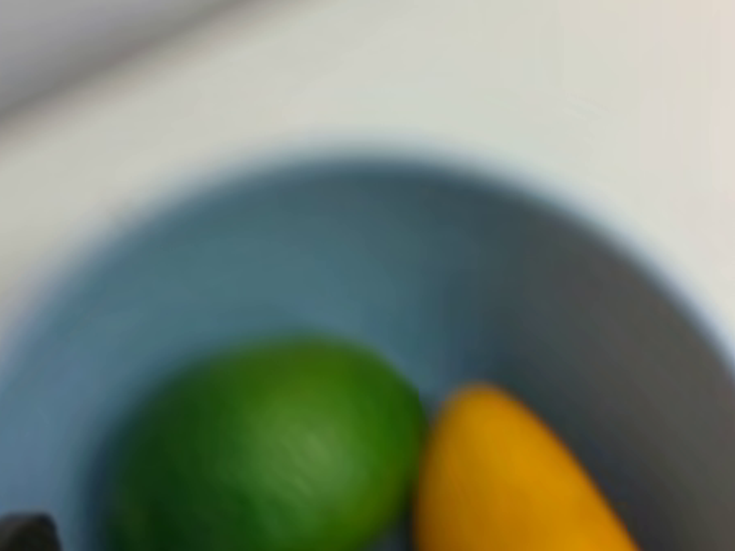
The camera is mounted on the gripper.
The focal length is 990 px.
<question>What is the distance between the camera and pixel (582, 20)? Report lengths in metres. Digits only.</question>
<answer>0.382</answer>
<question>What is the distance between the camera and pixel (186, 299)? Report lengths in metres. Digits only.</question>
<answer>0.279</answer>
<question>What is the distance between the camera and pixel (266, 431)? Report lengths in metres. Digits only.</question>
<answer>0.245</answer>
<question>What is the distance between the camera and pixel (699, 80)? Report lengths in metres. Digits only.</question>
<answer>0.382</answer>
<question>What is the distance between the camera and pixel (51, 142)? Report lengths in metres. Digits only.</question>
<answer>0.335</answer>
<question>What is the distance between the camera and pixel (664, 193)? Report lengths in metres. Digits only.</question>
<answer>0.365</answer>
